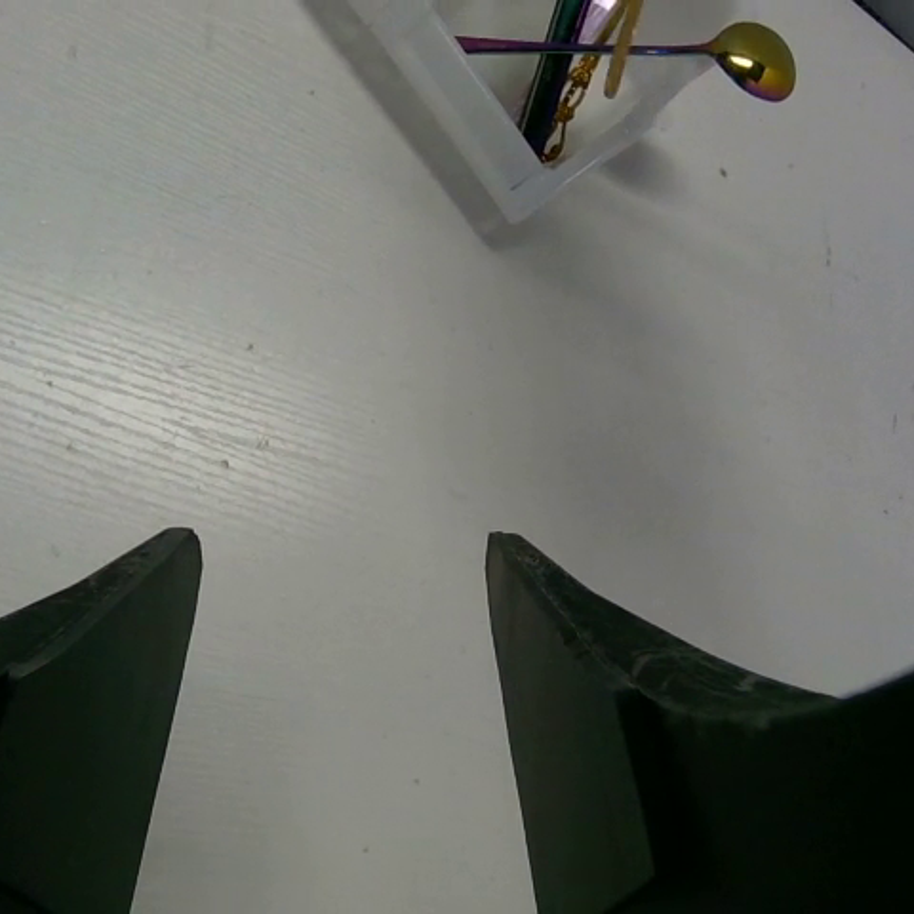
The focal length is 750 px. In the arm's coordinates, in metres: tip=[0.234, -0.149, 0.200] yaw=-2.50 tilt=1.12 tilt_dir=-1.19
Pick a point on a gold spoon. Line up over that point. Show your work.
Gold spoon: at (751, 52)
Going straight down, the gripper lands at: (147, 569)
Offset right in the image ≈ 0.265 m
Offset up in the image ≈ 0.263 m
Image right, in the arm's axes = (cos(yaw), sin(yaw)) = (cos(-2.50), sin(-2.50)) = (-0.801, -0.598)
Image up, in the arm's axes = (-sin(yaw), cos(yaw)) = (0.598, -0.801)
Move = offset right × image right + offset up × image up = 0.265 × (-0.801, -0.598) + 0.263 × (0.598, -0.801) = (-0.055, -0.369) m
Target = tip + move = (0.234, -0.149) + (-0.055, -0.369) = (0.179, -0.518) m
Length of the move = √((-0.055)² + (-0.369)²) = 0.373 m
Already lined up (within 0.02 m)? 0.373 ≥ 0.02, so no
